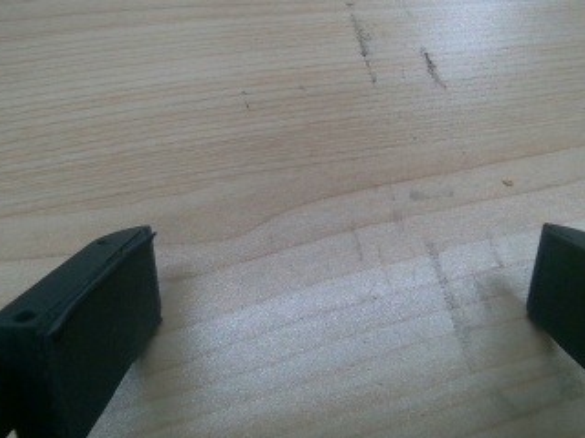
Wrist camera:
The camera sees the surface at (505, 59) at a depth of 13.5 cm.
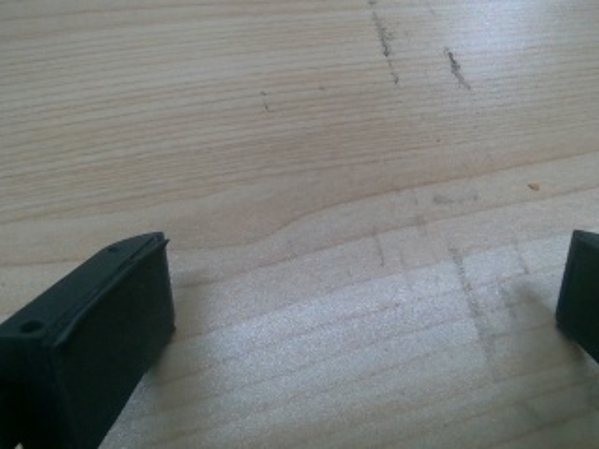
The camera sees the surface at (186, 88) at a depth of 13.4 cm.
